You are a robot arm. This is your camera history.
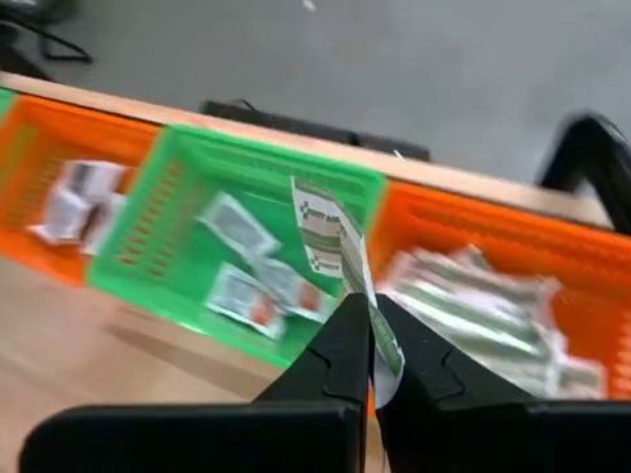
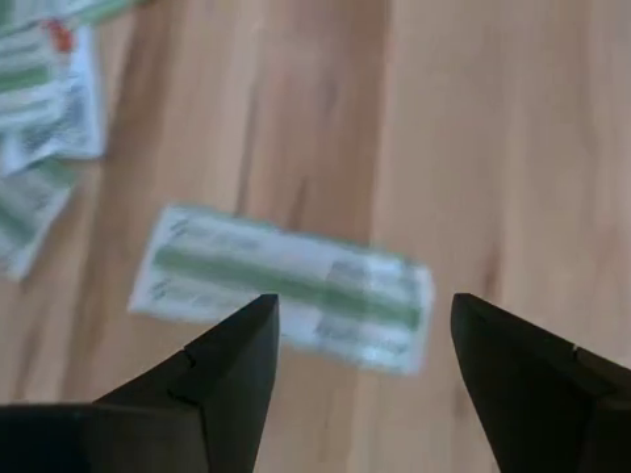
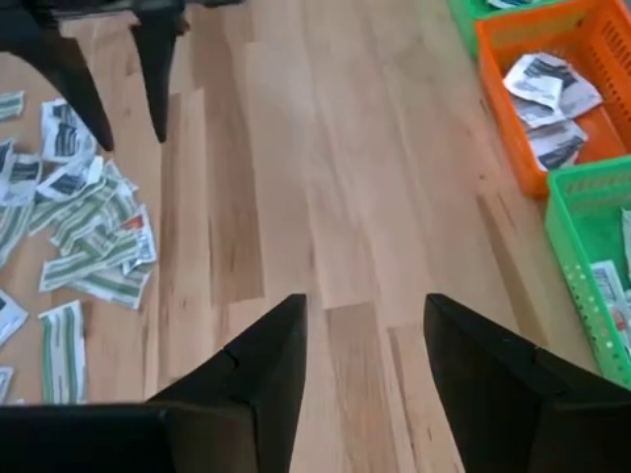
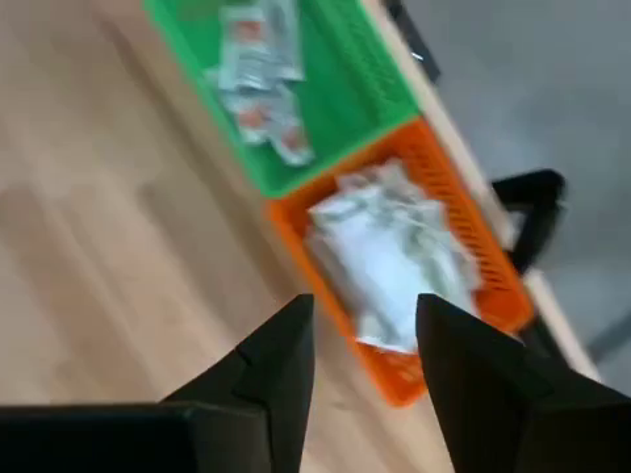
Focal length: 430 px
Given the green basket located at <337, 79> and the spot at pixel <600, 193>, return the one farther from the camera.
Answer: spot at pixel <600, 193>
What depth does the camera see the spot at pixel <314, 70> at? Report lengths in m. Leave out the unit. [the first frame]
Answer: 1.45
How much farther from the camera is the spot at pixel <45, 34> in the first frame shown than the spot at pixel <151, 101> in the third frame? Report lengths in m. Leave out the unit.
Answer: 1.53
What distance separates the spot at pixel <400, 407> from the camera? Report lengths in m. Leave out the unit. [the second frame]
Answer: 0.13
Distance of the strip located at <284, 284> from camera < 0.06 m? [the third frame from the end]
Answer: nope
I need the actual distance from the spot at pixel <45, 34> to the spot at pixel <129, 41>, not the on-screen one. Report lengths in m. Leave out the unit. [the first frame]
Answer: 0.37
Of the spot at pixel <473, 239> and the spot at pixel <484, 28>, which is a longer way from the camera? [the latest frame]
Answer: spot at pixel <484, 28>
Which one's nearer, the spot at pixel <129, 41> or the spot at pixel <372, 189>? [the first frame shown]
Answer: spot at pixel <372, 189>
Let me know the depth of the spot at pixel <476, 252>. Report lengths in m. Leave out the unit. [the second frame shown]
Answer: 0.14
